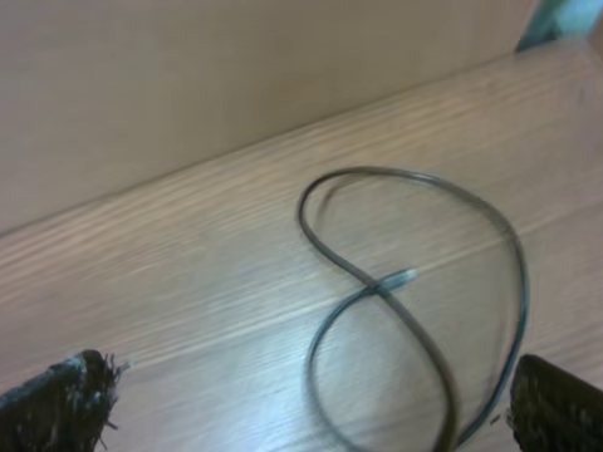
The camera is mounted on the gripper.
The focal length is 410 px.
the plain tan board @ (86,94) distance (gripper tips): 10 inches
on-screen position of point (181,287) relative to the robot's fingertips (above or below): above
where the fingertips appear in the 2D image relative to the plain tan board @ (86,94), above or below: below
